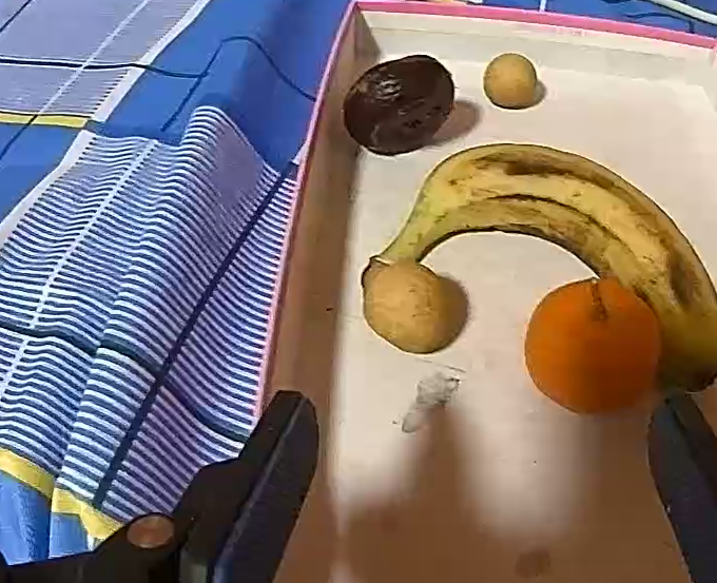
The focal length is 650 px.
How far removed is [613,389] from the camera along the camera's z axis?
6.48 inches

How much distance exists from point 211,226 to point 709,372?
6.57 inches

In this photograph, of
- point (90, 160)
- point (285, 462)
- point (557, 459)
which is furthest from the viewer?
point (90, 160)

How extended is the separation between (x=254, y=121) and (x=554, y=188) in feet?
0.40

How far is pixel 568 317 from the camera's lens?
6.58 inches

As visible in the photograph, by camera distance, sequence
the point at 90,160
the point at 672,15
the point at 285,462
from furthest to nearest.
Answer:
the point at 672,15 > the point at 90,160 > the point at 285,462

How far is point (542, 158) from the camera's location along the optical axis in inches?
8.56

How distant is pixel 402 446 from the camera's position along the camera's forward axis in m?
0.18

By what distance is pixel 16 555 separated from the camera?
159 millimetres

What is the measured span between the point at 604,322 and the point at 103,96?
0.26 m

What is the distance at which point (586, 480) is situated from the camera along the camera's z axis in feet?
0.56

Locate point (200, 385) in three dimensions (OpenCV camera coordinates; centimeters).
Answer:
(-4.7, 2.8, 18.8)

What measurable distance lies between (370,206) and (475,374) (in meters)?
0.08

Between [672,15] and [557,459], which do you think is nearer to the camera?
[557,459]

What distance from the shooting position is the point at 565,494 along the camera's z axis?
170mm

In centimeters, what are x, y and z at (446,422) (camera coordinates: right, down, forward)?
(2.5, 3.8, 18.6)

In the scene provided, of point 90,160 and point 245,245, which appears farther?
point 90,160

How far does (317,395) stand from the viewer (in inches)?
7.53

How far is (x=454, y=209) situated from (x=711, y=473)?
0.487 feet

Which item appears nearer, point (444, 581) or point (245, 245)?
point (444, 581)

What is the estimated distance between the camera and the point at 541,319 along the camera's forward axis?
0.568 feet

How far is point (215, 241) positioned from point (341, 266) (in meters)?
0.04

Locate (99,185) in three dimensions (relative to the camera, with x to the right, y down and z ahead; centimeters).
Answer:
(-10.9, -4.1, 25.3)
